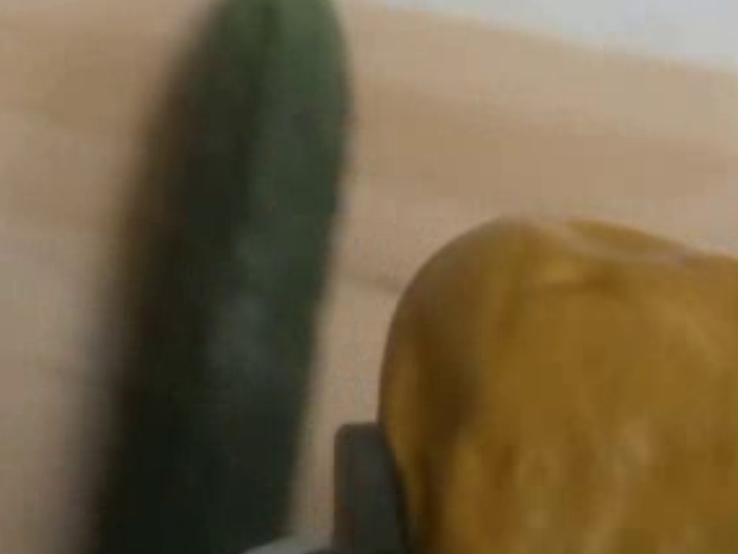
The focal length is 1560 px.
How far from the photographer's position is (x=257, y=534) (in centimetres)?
29.4

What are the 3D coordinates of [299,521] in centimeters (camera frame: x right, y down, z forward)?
(-1.4, 4.9, 31.5)

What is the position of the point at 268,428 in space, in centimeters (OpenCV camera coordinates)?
(-1.9, 2.9, 30.1)

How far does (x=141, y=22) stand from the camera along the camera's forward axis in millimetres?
354

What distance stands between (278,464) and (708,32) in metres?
0.152

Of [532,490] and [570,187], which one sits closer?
[532,490]

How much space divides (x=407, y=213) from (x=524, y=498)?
18.8 cm

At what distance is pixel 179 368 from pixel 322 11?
8.2 centimetres

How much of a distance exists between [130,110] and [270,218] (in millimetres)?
57

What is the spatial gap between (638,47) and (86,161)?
0.428ft

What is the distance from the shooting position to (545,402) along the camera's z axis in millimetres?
165

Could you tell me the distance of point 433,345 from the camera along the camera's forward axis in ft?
0.588

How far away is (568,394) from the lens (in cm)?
16.6

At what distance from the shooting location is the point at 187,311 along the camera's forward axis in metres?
0.305

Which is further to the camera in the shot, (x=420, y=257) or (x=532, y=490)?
(x=420, y=257)

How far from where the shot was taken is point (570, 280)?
6.89 inches

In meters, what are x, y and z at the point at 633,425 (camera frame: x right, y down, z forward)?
(0.027, 0.015, 0.164)

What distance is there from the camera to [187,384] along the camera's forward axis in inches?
11.74

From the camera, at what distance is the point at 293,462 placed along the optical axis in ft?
1.012

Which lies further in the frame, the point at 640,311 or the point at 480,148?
the point at 480,148
